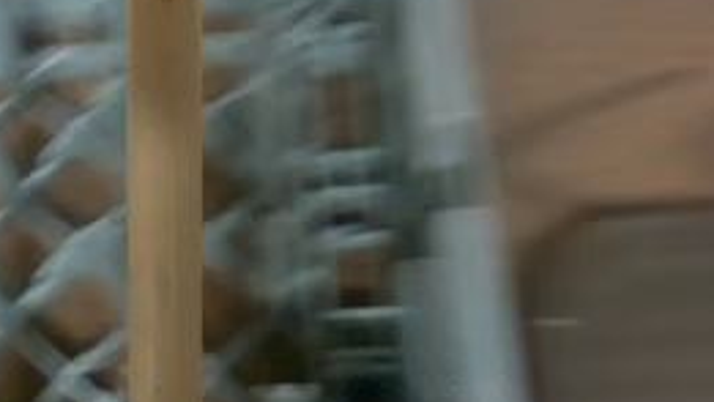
<question>Looking at this photo, what's the depth of point (313, 389)? Write numbers in words.</question>
<answer>three hundred thirty millimetres</answer>
<question>point (42, 233) further than 200 millimetres from cam
Yes or no?</question>
<answer>yes</answer>
<question>Taking depth into account, what's the distance between point (324, 373) and point (543, 116)? Write numbers in words.</question>
<answer>one hundred fifty-one millimetres</answer>
